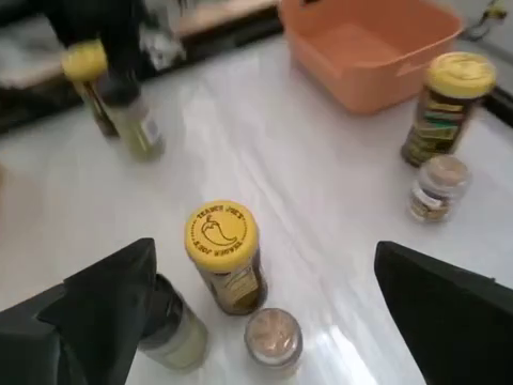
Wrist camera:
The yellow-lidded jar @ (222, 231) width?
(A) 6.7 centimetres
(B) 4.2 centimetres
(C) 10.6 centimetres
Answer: B
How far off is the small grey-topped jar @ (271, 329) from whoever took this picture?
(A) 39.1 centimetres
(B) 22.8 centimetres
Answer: B
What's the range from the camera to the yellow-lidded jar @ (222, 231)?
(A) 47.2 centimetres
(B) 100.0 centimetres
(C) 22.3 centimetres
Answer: C
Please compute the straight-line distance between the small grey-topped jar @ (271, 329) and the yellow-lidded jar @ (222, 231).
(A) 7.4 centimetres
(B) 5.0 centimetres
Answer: A
